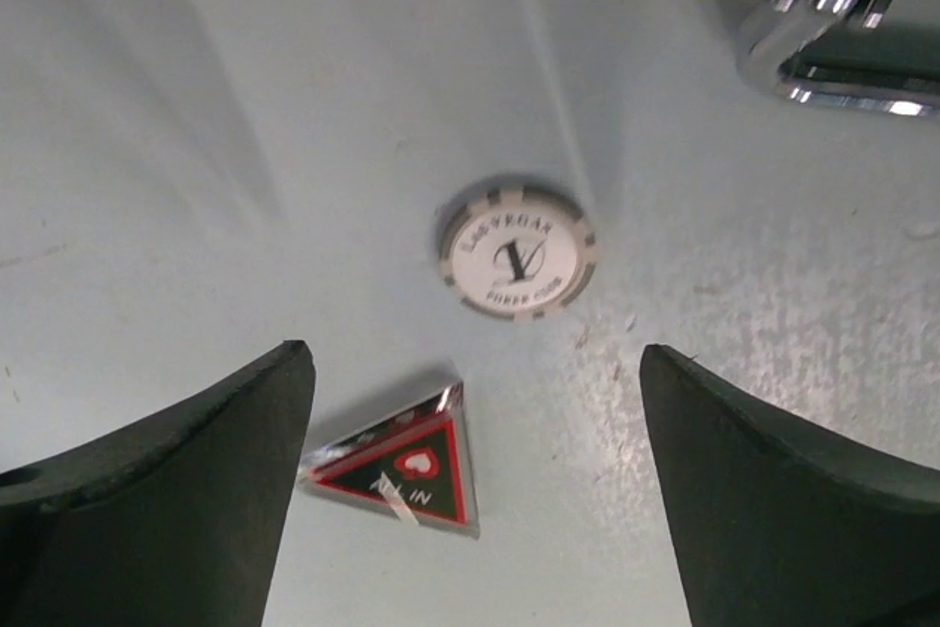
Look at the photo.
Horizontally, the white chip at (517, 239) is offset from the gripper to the right.
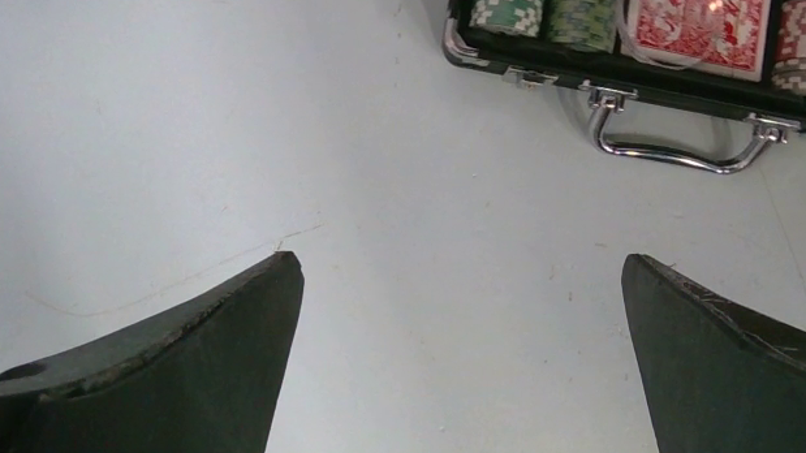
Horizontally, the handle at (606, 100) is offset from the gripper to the right.
